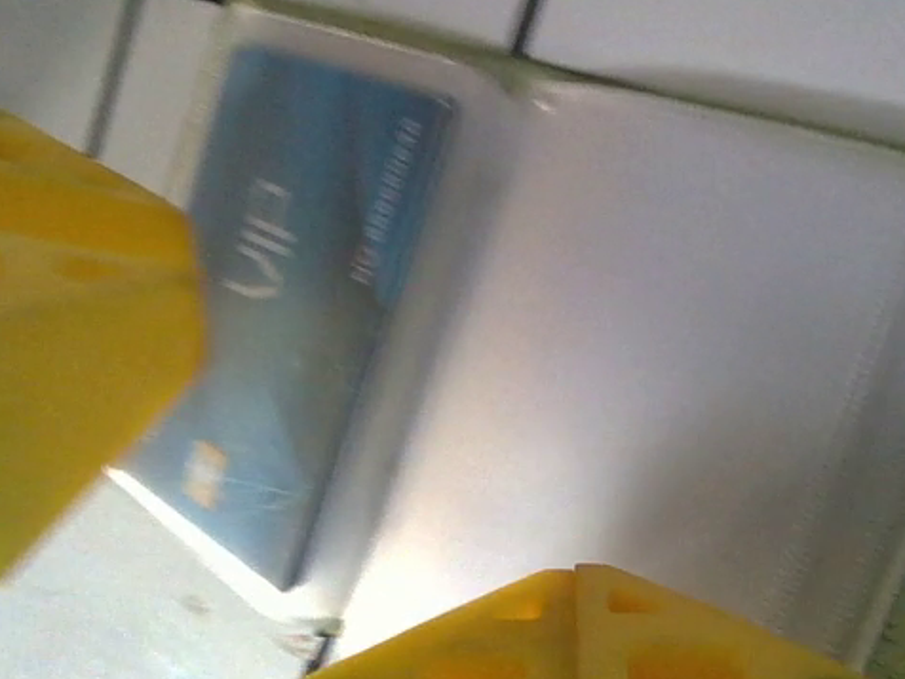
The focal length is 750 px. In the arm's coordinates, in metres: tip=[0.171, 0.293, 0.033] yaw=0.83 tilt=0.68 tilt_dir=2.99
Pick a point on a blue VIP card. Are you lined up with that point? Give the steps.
Blue VIP card: pixel (318, 168)
Spot straight below the gripper: (630, 573)
Gap right in the picture ≈ -0.050 m
Gap up in the picture ≈ 0.067 m
Picture right, in the arm's axes = (cos(yaw), sin(yaw)) = (cos(0.83), sin(0.83)) = (0.675, 0.738)
Picture up, in the arm's axes = (-sin(yaw), cos(yaw)) = (-0.738, 0.675)
Move = gap right × picture right + gap up × picture up = -0.050 × (0.675, 0.738) + 0.067 × (-0.738, 0.675) = (-0.083, 0.008) m
Target = tip + move = (0.171, 0.293) + (-0.083, 0.008) = (0.088, 0.301) m
Length of the move = √((-0.083)² + 0.008²) = 0.083 m
Lined up (within 0.02 m)? 0.083 ≥ 0.02, so no
